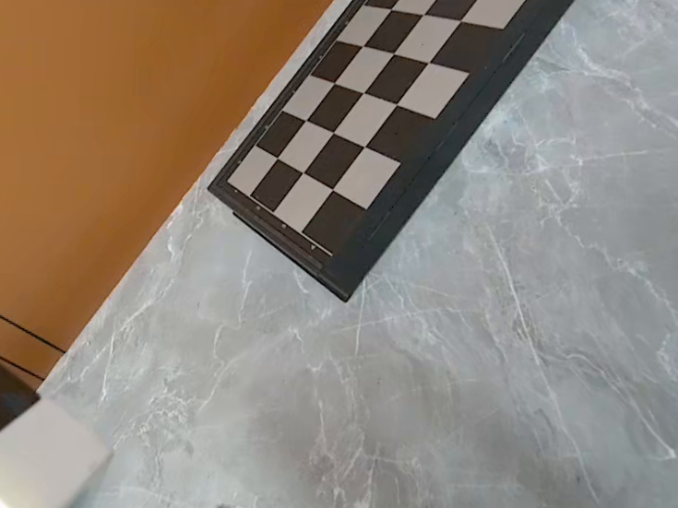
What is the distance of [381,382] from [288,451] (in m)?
0.072

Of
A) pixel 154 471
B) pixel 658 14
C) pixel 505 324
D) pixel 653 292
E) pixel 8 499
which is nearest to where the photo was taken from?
pixel 8 499

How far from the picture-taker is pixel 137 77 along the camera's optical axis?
57.5 centimetres

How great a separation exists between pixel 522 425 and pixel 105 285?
45.4 cm

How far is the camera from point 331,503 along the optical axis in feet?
1.197

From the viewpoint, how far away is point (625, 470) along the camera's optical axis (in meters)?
0.306

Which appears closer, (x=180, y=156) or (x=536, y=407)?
(x=536, y=407)

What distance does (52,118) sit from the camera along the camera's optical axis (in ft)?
1.764

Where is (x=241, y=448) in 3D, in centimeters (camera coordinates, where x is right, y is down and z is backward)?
(-6.8, 12.0, -41.4)

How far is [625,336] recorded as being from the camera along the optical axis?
0.332 meters

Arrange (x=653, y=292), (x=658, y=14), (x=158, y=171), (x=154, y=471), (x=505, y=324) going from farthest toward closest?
(x=158, y=171)
(x=154, y=471)
(x=658, y=14)
(x=505, y=324)
(x=653, y=292)

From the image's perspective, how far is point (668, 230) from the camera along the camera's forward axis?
13.69 inches

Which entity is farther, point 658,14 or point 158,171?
point 158,171

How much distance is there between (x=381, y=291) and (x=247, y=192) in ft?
0.439

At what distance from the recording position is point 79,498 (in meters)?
0.123

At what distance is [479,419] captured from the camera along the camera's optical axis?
34.8cm

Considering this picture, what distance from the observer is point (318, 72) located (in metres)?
0.506

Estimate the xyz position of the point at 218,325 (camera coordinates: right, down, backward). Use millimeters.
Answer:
(-98, 52, -480)

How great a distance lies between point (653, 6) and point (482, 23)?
0.099 meters

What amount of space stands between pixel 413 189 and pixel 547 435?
0.165m

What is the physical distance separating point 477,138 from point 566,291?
0.125 m

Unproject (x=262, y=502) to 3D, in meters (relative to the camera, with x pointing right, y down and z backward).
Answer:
(-0.050, 0.142, -0.386)

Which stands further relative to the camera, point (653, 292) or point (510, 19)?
point (510, 19)
